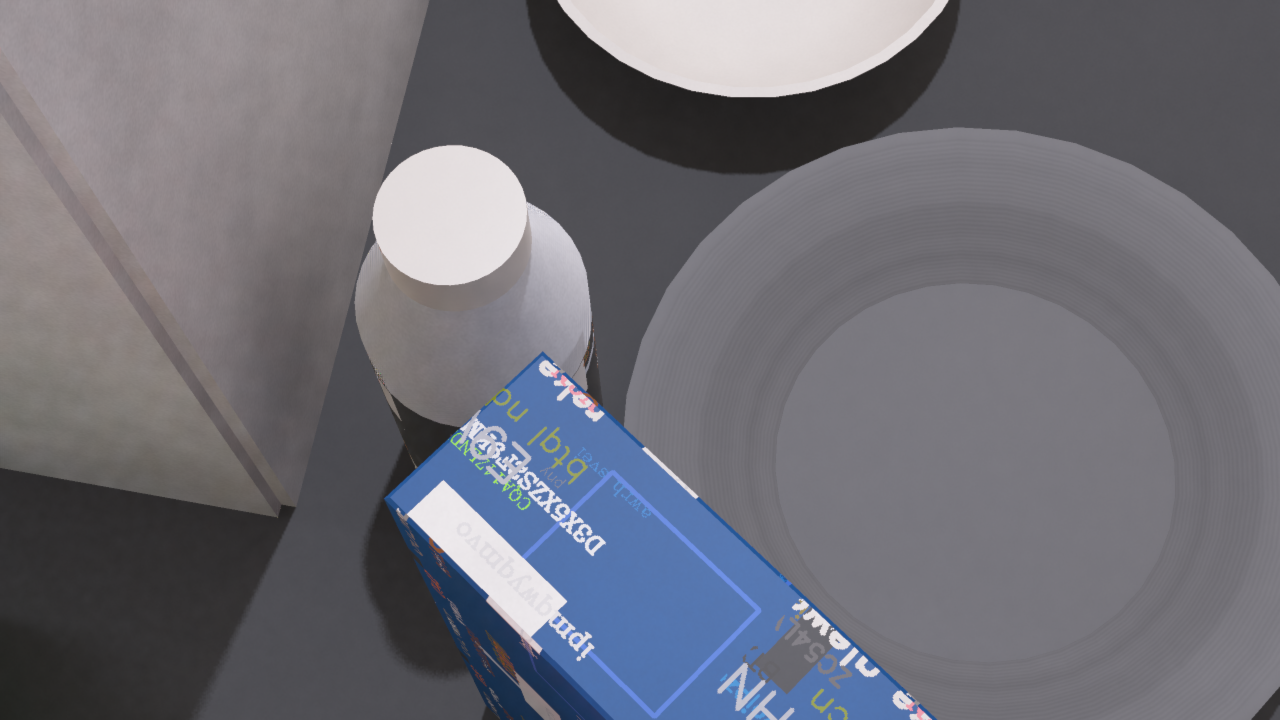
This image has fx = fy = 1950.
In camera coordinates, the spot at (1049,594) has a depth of 47.9 cm.
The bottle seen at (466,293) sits 37.7 cm from the camera.
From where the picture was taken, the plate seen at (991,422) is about 49.6 cm away.
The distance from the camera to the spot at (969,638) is 47.6 cm.
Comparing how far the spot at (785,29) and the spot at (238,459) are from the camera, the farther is the spot at (785,29).
